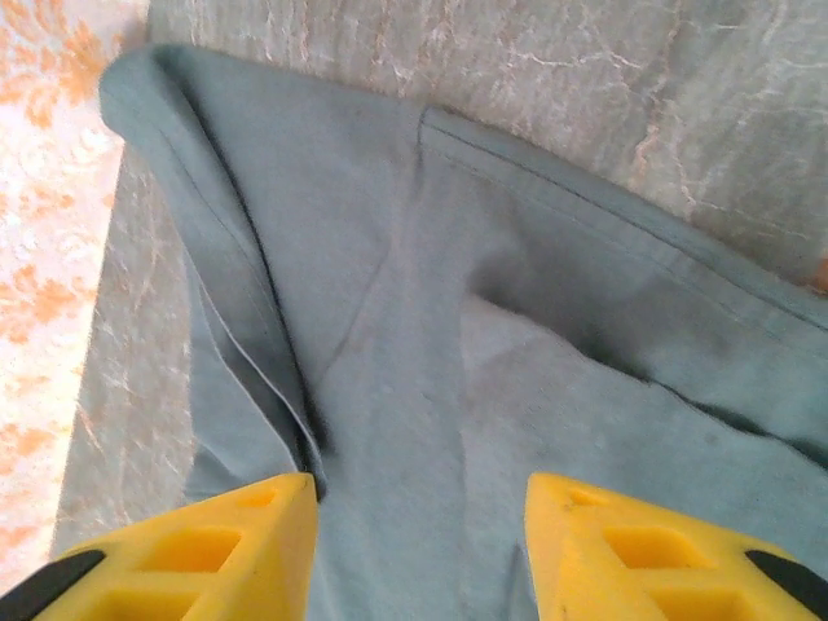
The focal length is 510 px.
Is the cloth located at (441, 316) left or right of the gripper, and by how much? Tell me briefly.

Maybe 0.007 metres to the right.

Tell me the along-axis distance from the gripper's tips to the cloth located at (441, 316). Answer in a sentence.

That'd be 0.087 metres.

